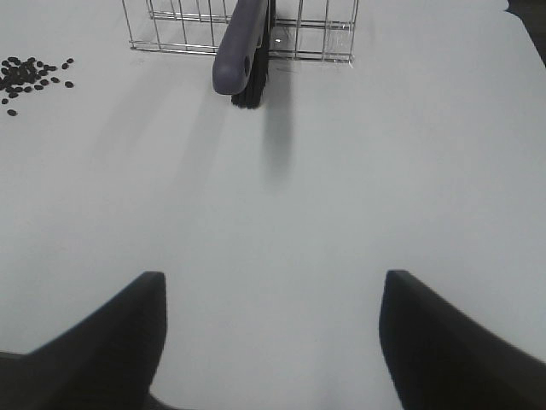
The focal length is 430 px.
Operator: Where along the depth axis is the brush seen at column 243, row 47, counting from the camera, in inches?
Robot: 13.7 inches.
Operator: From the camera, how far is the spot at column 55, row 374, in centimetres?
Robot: 7.1 centimetres.
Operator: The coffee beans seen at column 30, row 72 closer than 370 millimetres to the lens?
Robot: No.
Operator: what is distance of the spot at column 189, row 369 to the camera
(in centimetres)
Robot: 32.4 centimetres.
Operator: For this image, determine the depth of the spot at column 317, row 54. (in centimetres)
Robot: 57.7 centimetres.
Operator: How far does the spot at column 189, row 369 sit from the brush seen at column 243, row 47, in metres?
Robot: 0.255 metres.
